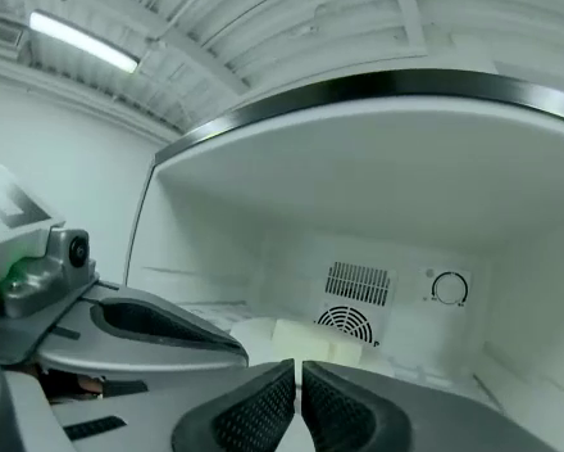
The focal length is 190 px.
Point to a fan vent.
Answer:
[348, 317]

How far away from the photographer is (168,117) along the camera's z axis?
3381 millimetres

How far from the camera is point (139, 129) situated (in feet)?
10.499

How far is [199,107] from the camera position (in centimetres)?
303.4

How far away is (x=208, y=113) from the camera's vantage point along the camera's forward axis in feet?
10.449

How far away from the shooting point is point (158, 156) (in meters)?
0.264

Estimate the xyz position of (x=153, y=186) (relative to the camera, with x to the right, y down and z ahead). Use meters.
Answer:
(-0.184, -0.062, 0.257)

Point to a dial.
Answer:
[450, 289]

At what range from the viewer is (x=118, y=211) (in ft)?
10.458

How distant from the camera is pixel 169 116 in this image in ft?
10.926

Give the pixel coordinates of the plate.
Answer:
(255,334)

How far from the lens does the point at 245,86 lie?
8.213 feet
